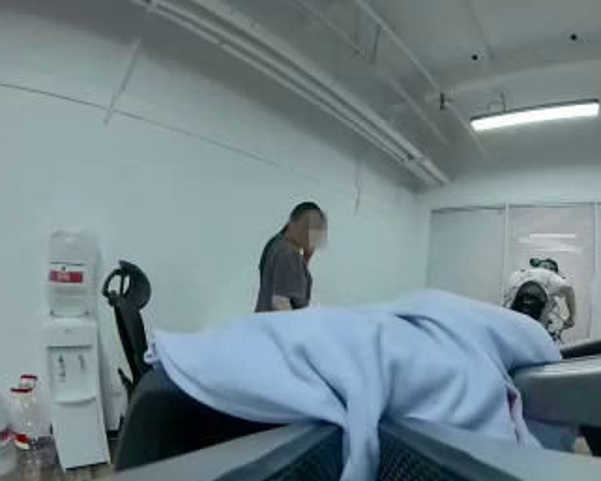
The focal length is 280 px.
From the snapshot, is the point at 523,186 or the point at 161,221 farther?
the point at 523,186

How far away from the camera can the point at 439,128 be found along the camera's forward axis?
3244 millimetres

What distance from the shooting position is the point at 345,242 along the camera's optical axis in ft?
9.326

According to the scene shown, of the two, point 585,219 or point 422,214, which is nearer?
point 585,219

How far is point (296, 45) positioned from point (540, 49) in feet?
7.447

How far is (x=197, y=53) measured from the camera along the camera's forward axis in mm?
1952

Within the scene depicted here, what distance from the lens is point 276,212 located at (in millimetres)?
2363

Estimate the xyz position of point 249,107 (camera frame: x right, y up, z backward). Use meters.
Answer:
(-0.421, 1.067, -2.238)

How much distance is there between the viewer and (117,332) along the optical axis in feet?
5.108

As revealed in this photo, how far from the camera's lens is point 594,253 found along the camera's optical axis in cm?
198.5

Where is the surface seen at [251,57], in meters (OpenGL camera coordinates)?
(-0.365, 1.267, -1.844)

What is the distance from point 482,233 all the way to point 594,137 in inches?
69.93

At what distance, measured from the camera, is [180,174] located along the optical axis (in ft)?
6.198

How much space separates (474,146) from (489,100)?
0.673m

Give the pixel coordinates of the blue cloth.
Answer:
(379, 367)

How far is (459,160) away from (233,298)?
3.275 m

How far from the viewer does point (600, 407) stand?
0.061 m

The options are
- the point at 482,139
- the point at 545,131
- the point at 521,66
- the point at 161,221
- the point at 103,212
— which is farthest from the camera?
the point at 482,139
